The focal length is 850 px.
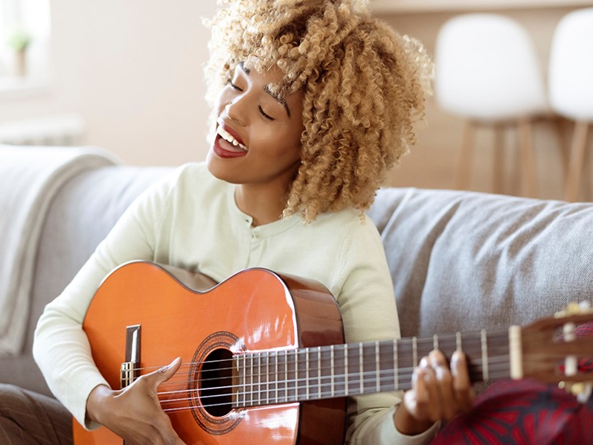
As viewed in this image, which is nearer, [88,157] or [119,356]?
[119,356]

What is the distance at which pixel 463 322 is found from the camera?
1363mm

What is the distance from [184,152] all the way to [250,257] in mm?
2265

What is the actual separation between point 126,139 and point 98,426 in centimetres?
224

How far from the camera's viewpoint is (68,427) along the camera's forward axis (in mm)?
1602

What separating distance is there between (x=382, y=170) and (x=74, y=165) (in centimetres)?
84

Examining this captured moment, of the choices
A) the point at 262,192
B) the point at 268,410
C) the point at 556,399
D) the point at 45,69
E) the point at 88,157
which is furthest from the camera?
the point at 45,69

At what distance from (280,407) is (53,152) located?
3.47ft

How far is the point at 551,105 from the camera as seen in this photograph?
3.57 metres

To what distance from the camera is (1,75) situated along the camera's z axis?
3.35 metres

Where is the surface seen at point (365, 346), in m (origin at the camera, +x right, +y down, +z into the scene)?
(0.08, 0.15, 1.03)

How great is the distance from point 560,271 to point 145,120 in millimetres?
2488

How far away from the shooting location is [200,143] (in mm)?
3599

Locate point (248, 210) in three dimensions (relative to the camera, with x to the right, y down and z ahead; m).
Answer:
(-0.08, -0.02, 1.41)

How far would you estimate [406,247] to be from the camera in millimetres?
1487

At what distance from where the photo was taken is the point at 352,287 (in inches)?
49.8

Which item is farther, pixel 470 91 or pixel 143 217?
pixel 470 91

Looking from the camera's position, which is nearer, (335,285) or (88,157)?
(335,285)

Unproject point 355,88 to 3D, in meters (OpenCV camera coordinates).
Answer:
(0.09, -0.20, 1.27)

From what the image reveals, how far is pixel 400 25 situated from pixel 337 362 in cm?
329

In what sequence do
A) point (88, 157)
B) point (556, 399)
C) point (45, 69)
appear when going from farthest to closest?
point (45, 69), point (88, 157), point (556, 399)

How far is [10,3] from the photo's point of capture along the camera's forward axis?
3.33 meters

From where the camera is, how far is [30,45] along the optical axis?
3.32 metres
